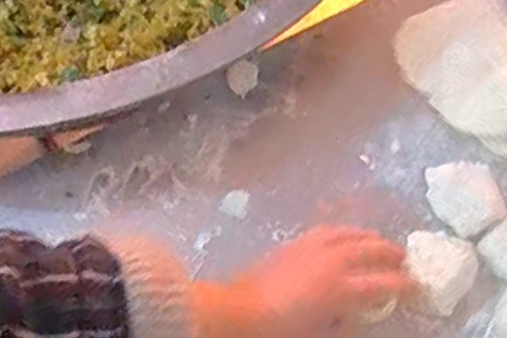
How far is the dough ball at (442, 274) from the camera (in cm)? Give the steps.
Edges: (442, 232), (442, 317)
Physical size ~ 6.5 cm
Size in pixels = 317 - 232 = 85 px
Focal length ~ 670 px
Depth = focal length * physical size / size in pixels = 670 * 6.5 / 85 = 51.2 cm
